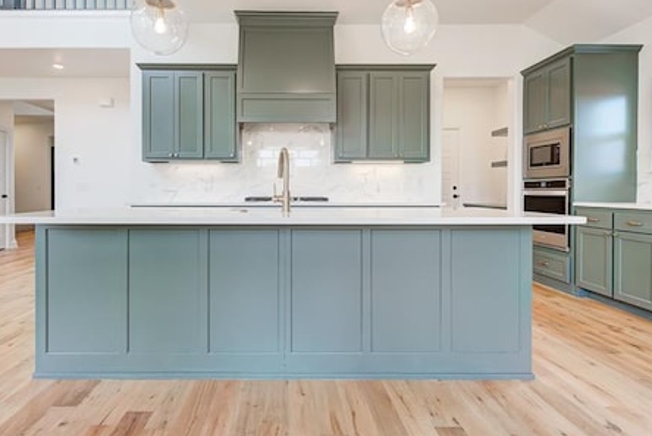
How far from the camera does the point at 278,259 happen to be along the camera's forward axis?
91.1 inches

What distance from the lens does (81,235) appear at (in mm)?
2186

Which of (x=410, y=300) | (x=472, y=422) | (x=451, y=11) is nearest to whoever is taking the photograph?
(x=472, y=422)

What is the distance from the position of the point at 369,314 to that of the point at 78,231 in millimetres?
1727

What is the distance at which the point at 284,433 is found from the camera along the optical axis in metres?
1.86

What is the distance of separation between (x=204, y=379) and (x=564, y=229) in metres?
3.83

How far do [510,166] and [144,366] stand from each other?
463 centimetres

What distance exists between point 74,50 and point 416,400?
16.6ft

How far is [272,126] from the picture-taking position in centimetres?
473

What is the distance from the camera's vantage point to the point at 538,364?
2718 millimetres

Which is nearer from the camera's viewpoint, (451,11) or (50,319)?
(50,319)

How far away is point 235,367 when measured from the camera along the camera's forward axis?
2331mm

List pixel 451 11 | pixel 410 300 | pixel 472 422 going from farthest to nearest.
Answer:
pixel 451 11 → pixel 410 300 → pixel 472 422

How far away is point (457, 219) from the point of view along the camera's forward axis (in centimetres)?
223

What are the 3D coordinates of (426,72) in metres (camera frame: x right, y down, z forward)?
(1.11, -1.64, 4.57)

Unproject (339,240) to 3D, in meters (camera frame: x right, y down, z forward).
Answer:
(0.07, 0.12, 2.34)

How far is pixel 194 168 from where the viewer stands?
15.4ft

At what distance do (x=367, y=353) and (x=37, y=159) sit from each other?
10.0m

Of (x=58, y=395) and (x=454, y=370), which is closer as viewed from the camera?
(x=58, y=395)

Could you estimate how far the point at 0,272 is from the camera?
478cm

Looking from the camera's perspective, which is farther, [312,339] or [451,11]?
[451,11]

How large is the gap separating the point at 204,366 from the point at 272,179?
2.78 metres

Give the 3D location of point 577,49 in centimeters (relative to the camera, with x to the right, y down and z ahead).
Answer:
(244, -167, 411)
